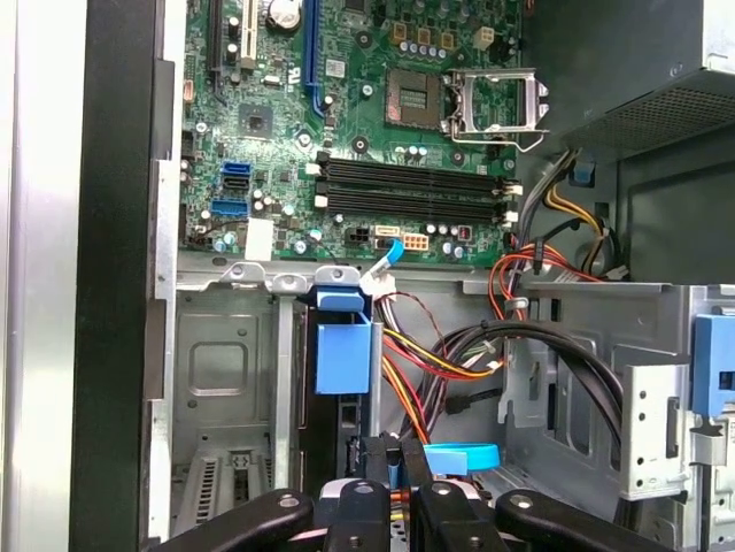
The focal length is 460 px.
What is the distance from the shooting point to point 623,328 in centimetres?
25.4

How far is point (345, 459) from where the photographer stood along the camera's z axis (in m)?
0.179

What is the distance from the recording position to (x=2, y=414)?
27.9cm

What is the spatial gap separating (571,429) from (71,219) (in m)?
0.389

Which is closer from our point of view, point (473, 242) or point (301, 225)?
point (301, 225)

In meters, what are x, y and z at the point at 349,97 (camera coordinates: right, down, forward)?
(-0.013, -0.131, 0.322)

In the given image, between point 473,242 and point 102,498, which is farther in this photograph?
point 473,242

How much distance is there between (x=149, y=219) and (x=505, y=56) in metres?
0.313

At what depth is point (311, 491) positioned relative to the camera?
0.573 feet

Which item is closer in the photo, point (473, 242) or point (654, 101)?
point (654, 101)

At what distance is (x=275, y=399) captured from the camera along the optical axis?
174mm

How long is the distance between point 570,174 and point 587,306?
0.497 ft

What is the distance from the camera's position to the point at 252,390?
317 millimetres

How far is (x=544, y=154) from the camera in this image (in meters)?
0.370

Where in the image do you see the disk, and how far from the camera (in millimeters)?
(346, 428), 179 millimeters

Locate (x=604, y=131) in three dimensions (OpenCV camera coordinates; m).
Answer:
(0.165, -0.104, 0.313)

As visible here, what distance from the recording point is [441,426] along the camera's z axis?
1.178ft

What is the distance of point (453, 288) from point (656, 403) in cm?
16.9
